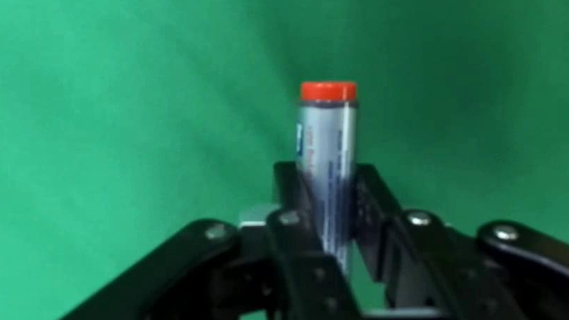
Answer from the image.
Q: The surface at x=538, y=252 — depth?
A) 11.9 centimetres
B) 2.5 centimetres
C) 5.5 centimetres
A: A) 11.9 centimetres
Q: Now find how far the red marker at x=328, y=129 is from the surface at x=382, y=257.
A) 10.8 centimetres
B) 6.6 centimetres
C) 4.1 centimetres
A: C) 4.1 centimetres
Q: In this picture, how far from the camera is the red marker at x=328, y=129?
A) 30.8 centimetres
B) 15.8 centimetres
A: B) 15.8 centimetres
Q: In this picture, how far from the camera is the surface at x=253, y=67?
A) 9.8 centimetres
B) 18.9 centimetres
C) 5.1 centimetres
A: B) 18.9 centimetres
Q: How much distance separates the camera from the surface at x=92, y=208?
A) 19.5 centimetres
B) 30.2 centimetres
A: A) 19.5 centimetres
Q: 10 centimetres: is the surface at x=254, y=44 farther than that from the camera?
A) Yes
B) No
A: A) Yes
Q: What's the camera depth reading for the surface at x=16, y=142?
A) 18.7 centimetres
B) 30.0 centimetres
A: A) 18.7 centimetres
